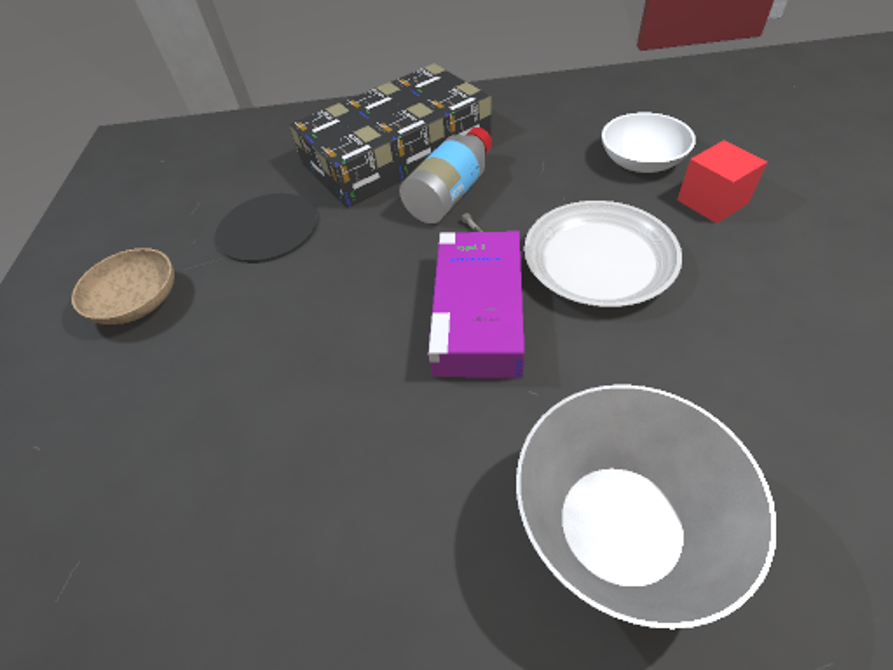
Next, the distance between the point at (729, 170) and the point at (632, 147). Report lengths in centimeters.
12.9 cm

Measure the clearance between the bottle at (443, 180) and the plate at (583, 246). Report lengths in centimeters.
8.2 cm

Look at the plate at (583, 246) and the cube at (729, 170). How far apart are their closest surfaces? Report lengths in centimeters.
5.4 cm

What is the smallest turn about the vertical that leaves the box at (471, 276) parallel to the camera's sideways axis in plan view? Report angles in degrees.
87 deg

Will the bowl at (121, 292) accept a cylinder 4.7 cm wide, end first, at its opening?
yes

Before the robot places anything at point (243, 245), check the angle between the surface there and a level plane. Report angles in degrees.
0 deg

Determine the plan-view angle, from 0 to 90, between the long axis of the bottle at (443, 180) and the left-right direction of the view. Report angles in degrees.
59 deg

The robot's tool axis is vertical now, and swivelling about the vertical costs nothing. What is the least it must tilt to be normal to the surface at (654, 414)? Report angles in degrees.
64 deg

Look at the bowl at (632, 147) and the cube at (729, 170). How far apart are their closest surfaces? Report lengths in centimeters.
2.3 cm

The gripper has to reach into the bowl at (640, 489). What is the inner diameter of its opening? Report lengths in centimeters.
13.0 cm

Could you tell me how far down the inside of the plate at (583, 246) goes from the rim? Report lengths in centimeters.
1.3 cm

